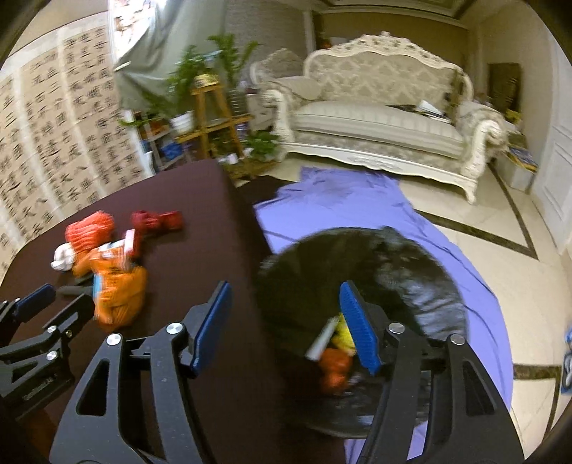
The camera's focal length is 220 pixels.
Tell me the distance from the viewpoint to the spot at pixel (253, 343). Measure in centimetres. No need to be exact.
The camera is 14 cm from the spot at pixel (253, 343).
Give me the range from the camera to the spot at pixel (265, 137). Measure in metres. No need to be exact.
I'd estimate 1.54 m.
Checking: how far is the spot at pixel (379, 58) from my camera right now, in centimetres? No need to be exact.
It's about 139 cm away.
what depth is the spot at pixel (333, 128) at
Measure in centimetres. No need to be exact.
Looks like 139 cm.
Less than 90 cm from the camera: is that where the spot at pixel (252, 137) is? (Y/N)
N
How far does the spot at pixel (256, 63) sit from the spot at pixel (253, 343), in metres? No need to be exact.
Straight line: 3.35 m.
